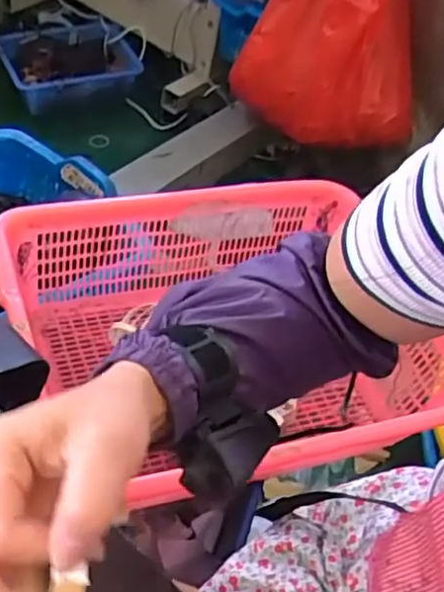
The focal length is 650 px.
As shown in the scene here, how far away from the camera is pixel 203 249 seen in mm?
935

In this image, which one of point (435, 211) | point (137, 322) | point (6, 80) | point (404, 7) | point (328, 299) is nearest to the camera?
point (435, 211)

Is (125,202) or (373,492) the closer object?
(373,492)

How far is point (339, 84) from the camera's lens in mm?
1395

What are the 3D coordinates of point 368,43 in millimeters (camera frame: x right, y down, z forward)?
(283, -494, 1369)

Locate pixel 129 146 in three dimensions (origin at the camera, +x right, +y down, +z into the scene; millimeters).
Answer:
(-289, -456, 2013)

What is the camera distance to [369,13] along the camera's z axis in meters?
1.34

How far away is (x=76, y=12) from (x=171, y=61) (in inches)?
21.87

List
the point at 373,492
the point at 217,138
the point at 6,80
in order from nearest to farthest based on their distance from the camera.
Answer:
the point at 373,492, the point at 217,138, the point at 6,80

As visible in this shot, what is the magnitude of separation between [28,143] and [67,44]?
3.599 feet

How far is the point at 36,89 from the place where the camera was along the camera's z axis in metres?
1.94

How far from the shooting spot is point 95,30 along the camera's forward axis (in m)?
2.21

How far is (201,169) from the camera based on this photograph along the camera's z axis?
5.244 feet

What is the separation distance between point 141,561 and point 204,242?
590 millimetres

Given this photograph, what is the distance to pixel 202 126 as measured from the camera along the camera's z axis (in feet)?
5.32

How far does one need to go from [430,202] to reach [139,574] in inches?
10.59

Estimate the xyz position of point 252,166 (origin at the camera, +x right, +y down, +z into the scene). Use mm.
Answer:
(85, -383, 1998)

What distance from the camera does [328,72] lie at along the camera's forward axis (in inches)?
54.65

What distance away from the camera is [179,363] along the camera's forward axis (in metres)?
0.32

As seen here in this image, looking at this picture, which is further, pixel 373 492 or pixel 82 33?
pixel 82 33

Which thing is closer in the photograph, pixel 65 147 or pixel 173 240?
pixel 173 240

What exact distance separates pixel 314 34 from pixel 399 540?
1.19 m

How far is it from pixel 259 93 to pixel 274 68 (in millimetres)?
56
